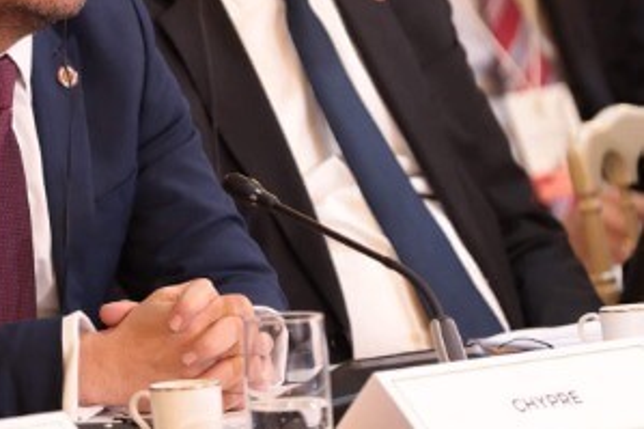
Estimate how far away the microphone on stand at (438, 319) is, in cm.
432.4
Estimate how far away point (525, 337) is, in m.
4.641
